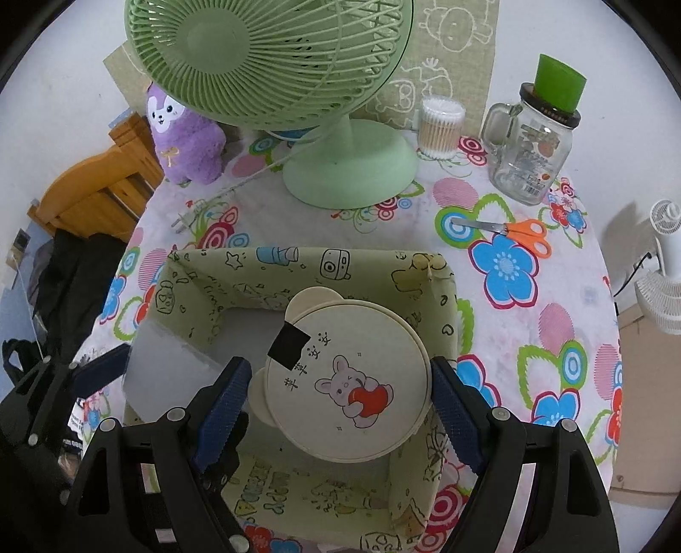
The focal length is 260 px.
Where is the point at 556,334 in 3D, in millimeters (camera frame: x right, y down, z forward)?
(215, 43, 191)

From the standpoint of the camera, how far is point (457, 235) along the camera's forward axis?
0.816ft

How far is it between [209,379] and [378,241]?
0.202 metres

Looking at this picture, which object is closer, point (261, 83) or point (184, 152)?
point (261, 83)

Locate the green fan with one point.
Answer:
[272,64]

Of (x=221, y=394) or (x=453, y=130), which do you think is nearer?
(x=221, y=394)

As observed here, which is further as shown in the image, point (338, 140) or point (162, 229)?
point (162, 229)

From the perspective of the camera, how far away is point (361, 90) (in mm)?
139

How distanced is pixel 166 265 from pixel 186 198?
245 mm

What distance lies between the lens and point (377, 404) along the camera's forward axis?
4.05 inches

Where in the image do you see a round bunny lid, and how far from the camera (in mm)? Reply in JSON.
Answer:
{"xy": [347, 380], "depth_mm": 106}

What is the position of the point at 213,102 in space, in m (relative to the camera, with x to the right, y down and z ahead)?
(-0.092, -0.139, 0.139)

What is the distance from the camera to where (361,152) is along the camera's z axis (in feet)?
0.928

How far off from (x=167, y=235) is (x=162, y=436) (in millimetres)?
346

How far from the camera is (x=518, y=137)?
19.1 cm

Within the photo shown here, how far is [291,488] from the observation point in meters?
0.127

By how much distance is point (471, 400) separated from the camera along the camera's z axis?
77 millimetres

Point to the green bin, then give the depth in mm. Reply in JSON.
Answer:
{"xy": [297, 272], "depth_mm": 156}

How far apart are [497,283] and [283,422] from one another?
22.4 cm

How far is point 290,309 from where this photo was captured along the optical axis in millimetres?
116

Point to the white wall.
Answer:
(531, 33)
